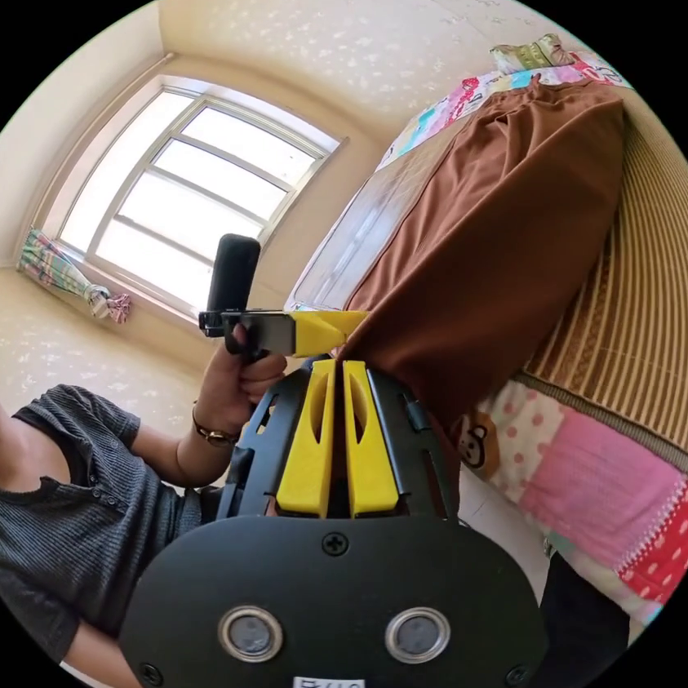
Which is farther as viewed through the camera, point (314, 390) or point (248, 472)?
point (314, 390)

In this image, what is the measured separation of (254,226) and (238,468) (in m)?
1.738

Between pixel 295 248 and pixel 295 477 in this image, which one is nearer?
pixel 295 477

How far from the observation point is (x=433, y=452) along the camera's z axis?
69mm

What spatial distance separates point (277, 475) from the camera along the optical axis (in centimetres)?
6.1

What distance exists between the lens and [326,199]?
1.377 m

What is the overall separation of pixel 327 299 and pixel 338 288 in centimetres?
4.4

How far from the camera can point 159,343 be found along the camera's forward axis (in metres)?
1.236

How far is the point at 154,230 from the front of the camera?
1.222 meters

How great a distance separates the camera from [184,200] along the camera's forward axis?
1.252 m

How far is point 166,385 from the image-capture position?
1.004m

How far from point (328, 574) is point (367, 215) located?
2.743 feet

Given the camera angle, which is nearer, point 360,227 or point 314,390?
point 314,390

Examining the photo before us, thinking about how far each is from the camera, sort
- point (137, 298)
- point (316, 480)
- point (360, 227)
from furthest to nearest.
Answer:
point (137, 298) > point (360, 227) > point (316, 480)

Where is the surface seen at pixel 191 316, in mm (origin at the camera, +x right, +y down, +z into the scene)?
(-1037, -211, 1354)

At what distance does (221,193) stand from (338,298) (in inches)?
59.96

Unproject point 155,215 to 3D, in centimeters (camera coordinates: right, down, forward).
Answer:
(-137.1, -100.6, 120.2)

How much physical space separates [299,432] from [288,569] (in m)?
0.046

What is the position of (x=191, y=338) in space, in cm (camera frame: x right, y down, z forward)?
(-99.3, -5.7, 129.7)

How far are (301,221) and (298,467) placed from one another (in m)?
1.575

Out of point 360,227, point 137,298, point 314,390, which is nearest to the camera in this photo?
point 314,390

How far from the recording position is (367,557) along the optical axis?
0.037 m

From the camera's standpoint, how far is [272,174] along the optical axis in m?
1.437
